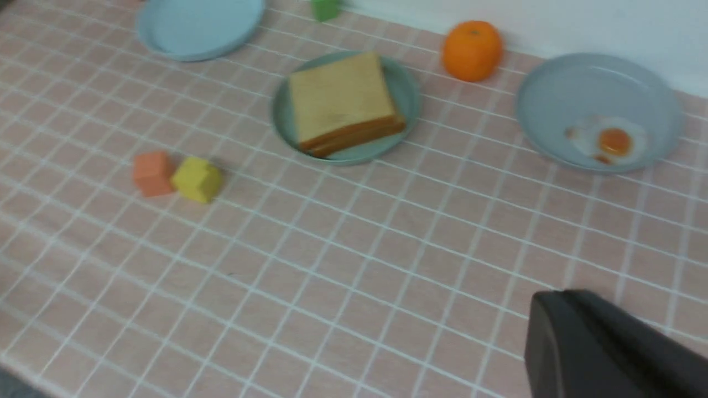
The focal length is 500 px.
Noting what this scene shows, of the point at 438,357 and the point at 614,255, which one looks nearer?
the point at 438,357

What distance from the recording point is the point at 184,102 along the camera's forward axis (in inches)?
26.54

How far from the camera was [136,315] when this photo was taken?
51.2 cm

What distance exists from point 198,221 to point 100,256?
0.362ft

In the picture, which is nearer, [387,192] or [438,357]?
[438,357]

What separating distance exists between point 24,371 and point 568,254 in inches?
21.67

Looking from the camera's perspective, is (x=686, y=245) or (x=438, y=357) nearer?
(x=438, y=357)

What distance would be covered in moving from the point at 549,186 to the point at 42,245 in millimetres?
571

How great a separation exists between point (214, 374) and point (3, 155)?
0.431 meters

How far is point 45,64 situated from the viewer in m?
0.740

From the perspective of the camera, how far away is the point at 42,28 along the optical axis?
2.589 ft

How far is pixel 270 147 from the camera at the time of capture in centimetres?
61.9

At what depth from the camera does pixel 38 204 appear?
0.599 m

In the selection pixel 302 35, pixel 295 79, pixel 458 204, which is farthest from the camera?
pixel 302 35

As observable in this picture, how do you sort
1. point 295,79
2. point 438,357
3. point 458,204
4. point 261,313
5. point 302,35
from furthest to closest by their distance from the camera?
point 302,35, point 295,79, point 458,204, point 261,313, point 438,357

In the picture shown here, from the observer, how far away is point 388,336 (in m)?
0.480

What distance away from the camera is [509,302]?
489 millimetres

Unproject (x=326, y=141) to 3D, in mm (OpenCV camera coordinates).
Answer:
(-45, -77, 583)

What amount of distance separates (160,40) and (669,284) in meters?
0.723

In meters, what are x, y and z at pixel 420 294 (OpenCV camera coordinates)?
(0.055, 0.087, 0.500)

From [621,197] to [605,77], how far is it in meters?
0.179

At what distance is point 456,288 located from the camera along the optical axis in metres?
0.501

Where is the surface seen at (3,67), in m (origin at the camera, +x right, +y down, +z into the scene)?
(-0.537, -0.209, 0.745)
